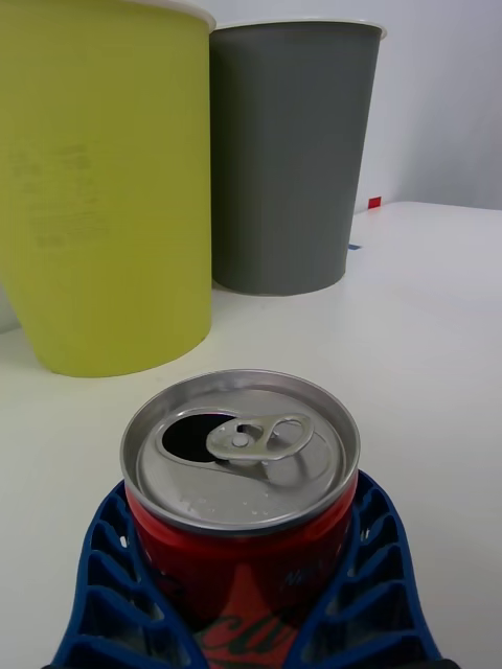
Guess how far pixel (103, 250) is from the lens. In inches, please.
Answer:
I'd say 10.4 in.
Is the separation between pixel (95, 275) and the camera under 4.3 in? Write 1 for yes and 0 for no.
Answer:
0
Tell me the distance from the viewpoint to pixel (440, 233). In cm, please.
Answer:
Depth: 59.1 cm.
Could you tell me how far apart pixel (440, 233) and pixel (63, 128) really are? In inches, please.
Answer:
Straight line: 20.9 in.
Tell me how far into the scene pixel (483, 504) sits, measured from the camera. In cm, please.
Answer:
About 18.8 cm.
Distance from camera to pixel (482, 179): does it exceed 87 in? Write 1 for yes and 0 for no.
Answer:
0
